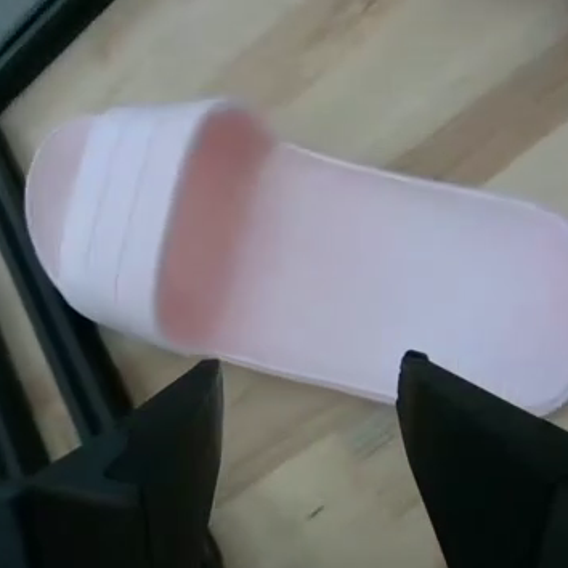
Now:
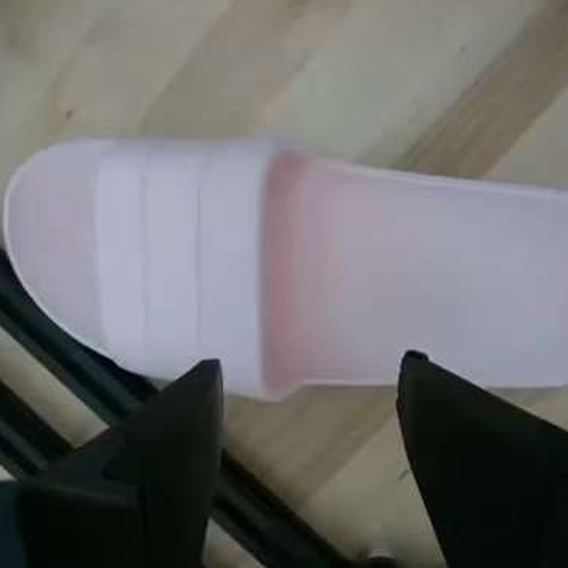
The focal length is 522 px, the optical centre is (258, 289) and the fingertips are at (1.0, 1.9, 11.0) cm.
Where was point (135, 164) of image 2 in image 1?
[118, 126]
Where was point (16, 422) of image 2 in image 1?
out of view
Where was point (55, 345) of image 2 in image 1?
[32, 277]
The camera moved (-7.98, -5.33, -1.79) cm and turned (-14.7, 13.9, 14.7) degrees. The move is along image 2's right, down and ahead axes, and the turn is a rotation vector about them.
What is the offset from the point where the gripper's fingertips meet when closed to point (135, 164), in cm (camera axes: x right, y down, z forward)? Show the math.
In image 1: (118, 126)
Lens distortion: small
With the camera's turn undone = (118, 126) rotated by (14.7, -13.9, -14.7) degrees = (-126, 4)
Parallax in x = -126 - 135 = -261 px
Pixels from centre = -126 - 258 = -384 px
Depth = (focal length · move right - pixels from centre · move ahead) / parallax = (522 · (-7.98) - (-384) · (-1.79)) / (-261) = (-4165.56 - 687.36) / (-261) = -4852.92 / (-261) = 18.6 cm
Right of the camera = (x - centre x) · depth / focal length = (135 - 258) · 18.6 / 522 = -4.4 cm
Down from the camera = (y - centre y) · depth / focal length = (164 - 289) · 18.6 / 522 = -4.5 cm
Offset = (right, down, depth) - fingertips = (-4.4, -4.5, 18.6) - (1.0, 1.9, 11.0) = (-5.4, -6.4, 7.6) cm
Between the fingers? no
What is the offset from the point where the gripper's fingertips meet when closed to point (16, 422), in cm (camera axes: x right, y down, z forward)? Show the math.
In image 1: out of view, so can't triangulate
Depth ≈ 24.7 cm
Right of the camera ≈ -11.6 cm
Down from the camera ≈ 6.4 cm
Offset = (right, down, depth) - fingertips = (-11.6, 6.4, 24.7) - (1.0, 1.9, 11.0) = (-12.6, 4.5, 13.7) cm
Between the fingers? no
